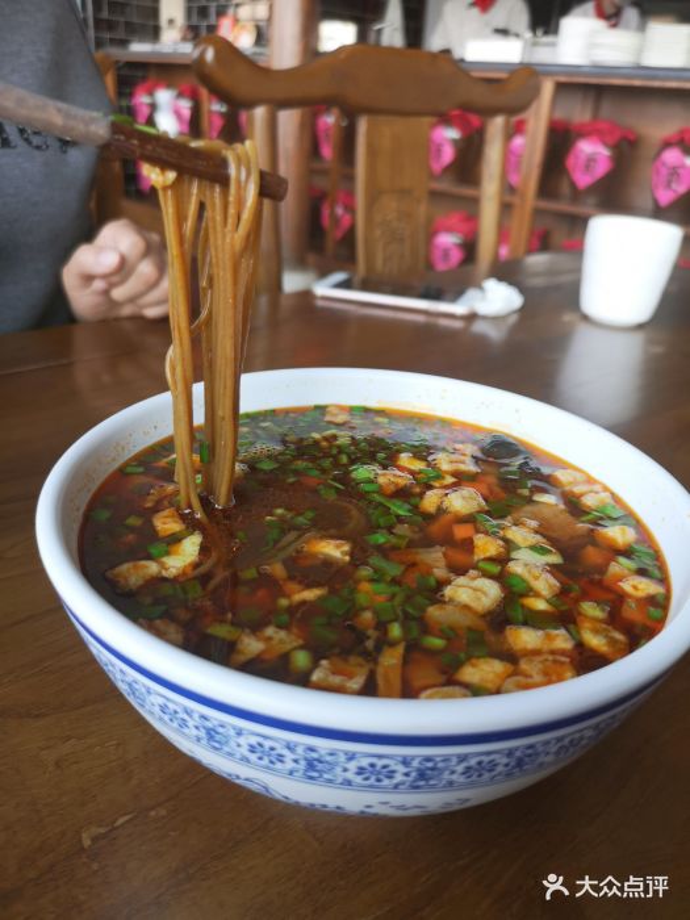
Q1. How wide does the white ceramic cup at (626, 267) measure in mm? No need to be exact.
A1. 76 mm

Q2. Which is more close to camera, the diced tofu at (538, 640) or the white ceramic cup at (626, 267)?
A2. the diced tofu

Q3. Need the diced tofu at (538, 640)'s length. (in mm) No need to be exact.
A3. 22 mm

